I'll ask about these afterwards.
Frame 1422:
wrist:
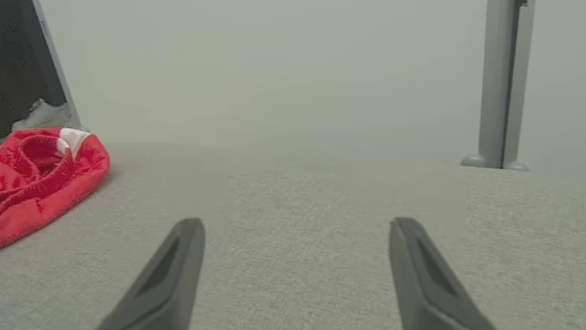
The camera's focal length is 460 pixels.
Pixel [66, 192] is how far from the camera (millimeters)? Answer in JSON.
{"value_mm": 439}
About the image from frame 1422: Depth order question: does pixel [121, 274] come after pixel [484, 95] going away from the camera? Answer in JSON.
{"value": false}
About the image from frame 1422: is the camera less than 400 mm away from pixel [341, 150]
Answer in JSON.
{"value": false}
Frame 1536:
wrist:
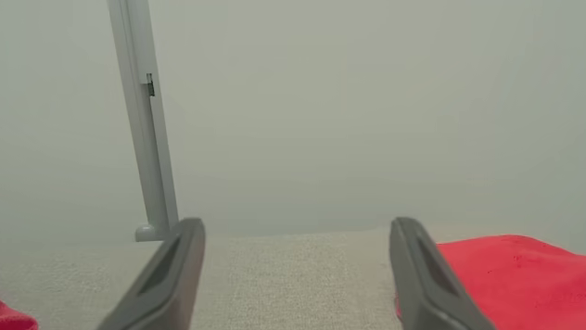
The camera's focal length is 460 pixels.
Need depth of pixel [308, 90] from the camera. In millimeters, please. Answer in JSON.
{"value_mm": 732}
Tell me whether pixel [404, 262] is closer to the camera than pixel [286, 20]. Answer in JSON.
{"value": true}
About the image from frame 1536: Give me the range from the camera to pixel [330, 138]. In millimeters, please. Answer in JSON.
{"value_mm": 758}
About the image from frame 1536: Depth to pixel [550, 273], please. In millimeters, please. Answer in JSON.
{"value_mm": 337}
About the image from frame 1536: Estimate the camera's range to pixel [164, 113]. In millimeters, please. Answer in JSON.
{"value_mm": 736}
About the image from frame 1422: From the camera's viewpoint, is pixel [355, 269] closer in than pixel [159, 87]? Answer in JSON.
{"value": true}
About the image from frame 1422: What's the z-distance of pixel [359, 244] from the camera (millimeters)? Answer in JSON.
{"value_mm": 319}
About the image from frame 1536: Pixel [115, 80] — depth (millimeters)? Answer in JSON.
{"value_mm": 728}
